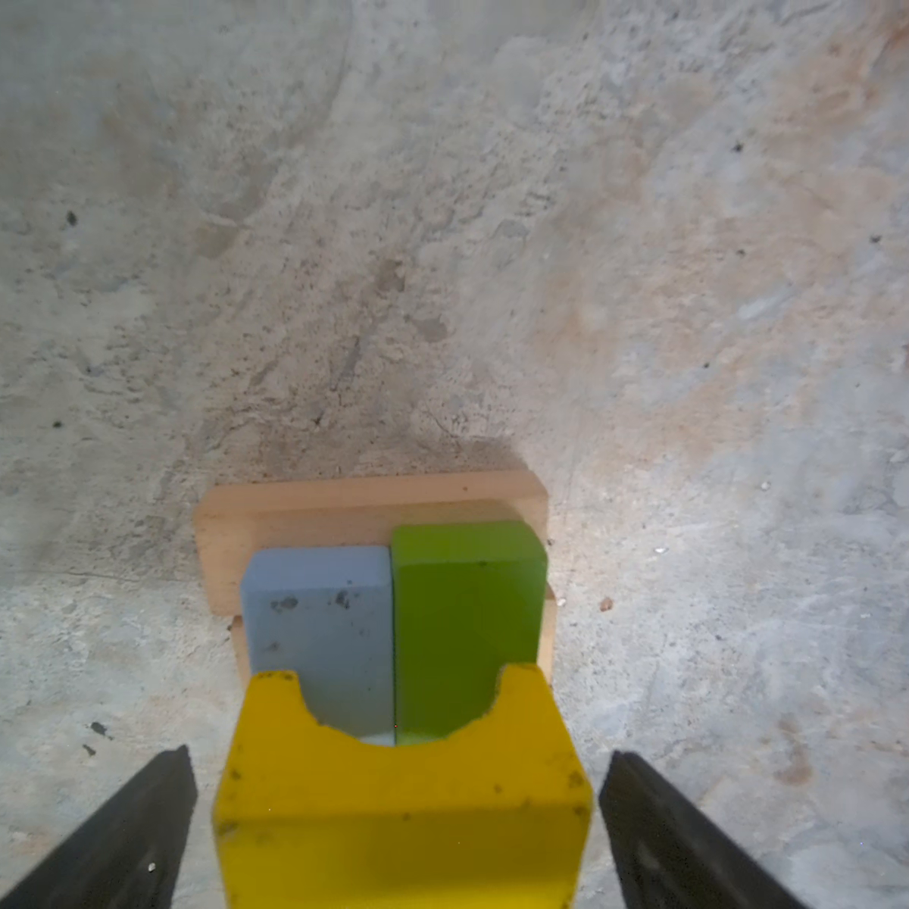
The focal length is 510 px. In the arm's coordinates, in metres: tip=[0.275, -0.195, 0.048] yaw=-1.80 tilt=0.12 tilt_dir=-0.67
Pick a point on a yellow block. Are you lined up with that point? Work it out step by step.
Yellow block: pixel (403, 819)
Spot straight below the gripper: (394, 779)
Error right in the image ≈ 0.000 m
Error up in the image ≈ 0.011 m, after correcting for the viewing angle (in raw pixels, the point is below the landing spot)
Image right, in the arm's axes = (cos(yaw), sin(yaw)) = (cos(-1.80), sin(-1.80)) = (-0.227, -0.974)
Image up, in the arm's axes = (-sin(yaw), cos(yaw)) = (0.974, -0.227)
Move = error right × image right + error up × image up = 0.000 × (-0.227, -0.974) + 0.011 × (0.974, -0.227) = (0.011, -0.002) m
Target = tip + move = (0.275, -0.195) + (0.011, -0.002) = (0.286, -0.197) m
Distance to move = √(0.011² + (-0.002)²) = 0.011 m
Lined up (within 0.02 m)? 0.011 < 0.02, so yes
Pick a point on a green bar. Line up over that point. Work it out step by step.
Green bar: pixel (465, 622)
Spot straight below the gripper: (394, 779)
Error right in the image ≈ 0.015 m
Error up in the image ≈ 0.023 m
Image right, in the arm's axes = (cos(yaw), sin(yaw)) = (cos(-1.80), sin(-1.80)) = (-0.227, -0.974)
Image up, in the arm's axes = (-sin(yaw), cos(yaw)) = (0.974, -0.227)
Move = error right × image right + error up × image up = 0.015 × (-0.227, -0.974) + 0.023 × (0.974, -0.227) = (0.019, -0.020) m
Target = tip + move = (0.275, -0.195) + (0.019, -0.020) = (0.294, -0.215) m
Distance to move = √(0.019² + (-0.020)²) = 0.028 m
Lined up before moving (within 0.02 m)? 0.028 ≥ 0.02, so no
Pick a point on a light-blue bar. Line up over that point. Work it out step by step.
Light-blue bar: pixel (320, 629)
Spot straight below the gripper: (394, 779)
Error right in the image ≈ -0.013 m
Error up in the image ≈ 0.023 m
Image right, in the arm's axes = (cos(yaw), sin(yaw)) = (cos(-1.80), sin(-1.80)) = (-0.227, -0.974)
Image up, in the arm's axes = (-sin(yaw), cos(yaw)) = (0.974, -0.227)
Move = error right × image right + error up × image up = -0.013 × (-0.227, -0.974) + 0.023 × (0.974, -0.227) = (0.025, 0.007) m
Target = tip + move = (0.275, -0.195) + (0.025, 0.007) = (0.300, -0.188) m
Distance to move = √(0.025² + 0.007²) = 0.026 m
Lined up before moving (within 0.02 m)? 0.026 ≥ 0.02, so no
